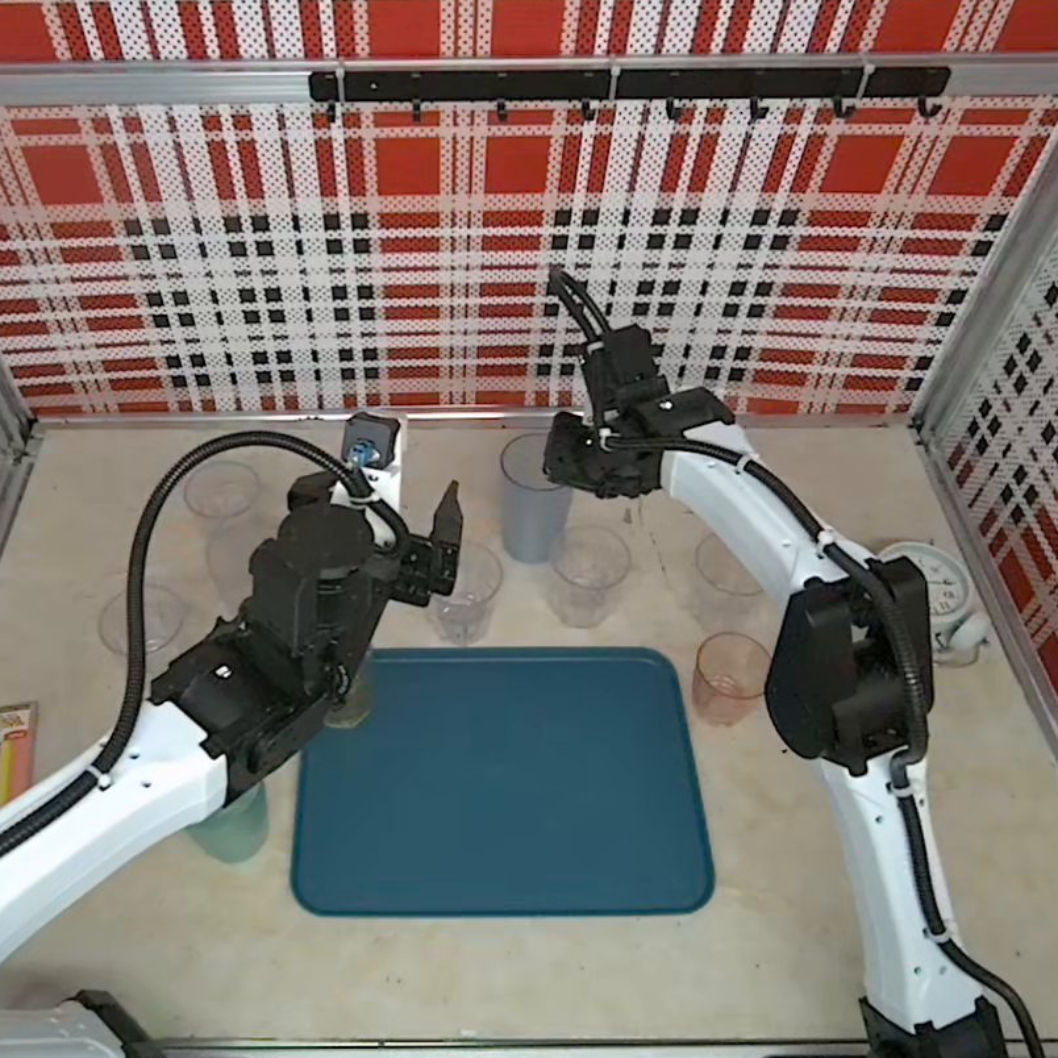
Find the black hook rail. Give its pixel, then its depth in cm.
(838, 84), 90.3 cm
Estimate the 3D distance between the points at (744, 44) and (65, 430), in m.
0.908
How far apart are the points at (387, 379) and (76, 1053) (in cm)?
85.5
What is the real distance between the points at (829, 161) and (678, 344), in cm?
28.1
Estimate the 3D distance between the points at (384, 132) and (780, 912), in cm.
83.0
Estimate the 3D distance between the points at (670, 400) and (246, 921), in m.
0.581
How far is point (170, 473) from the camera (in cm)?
62.8
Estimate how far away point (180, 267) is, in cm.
110.4
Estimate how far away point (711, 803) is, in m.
0.909
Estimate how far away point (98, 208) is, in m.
1.040
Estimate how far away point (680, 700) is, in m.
0.972
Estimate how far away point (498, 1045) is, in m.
0.789
